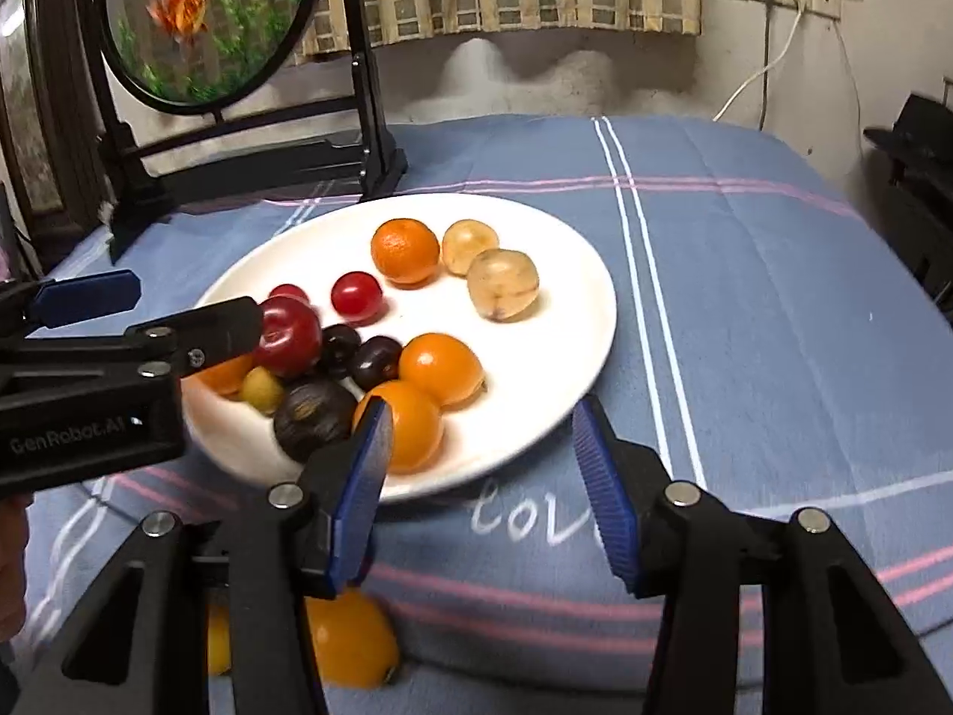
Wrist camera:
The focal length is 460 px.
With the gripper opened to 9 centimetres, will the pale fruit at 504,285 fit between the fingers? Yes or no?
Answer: Yes.
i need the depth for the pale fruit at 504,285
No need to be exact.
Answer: Roughly 26 centimetres.
